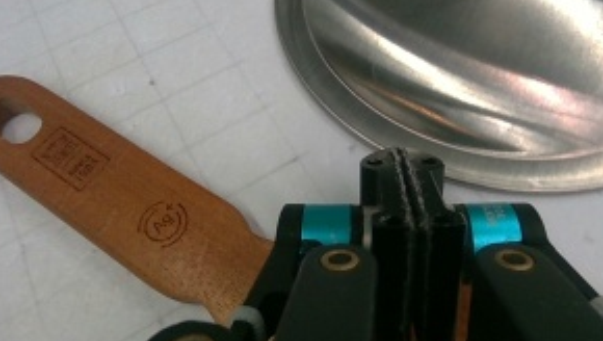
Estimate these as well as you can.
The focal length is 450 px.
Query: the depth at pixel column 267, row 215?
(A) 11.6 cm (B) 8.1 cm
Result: (A) 11.6 cm
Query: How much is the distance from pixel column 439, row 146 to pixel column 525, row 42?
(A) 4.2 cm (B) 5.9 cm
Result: (A) 4.2 cm
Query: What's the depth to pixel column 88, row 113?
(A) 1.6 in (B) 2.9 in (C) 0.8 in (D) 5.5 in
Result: (D) 5.5 in
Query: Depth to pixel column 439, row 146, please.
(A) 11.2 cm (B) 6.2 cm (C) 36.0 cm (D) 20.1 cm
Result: (A) 11.2 cm
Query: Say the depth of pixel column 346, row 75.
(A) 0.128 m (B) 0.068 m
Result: (A) 0.128 m
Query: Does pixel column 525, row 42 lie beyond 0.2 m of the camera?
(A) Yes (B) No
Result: (B) No
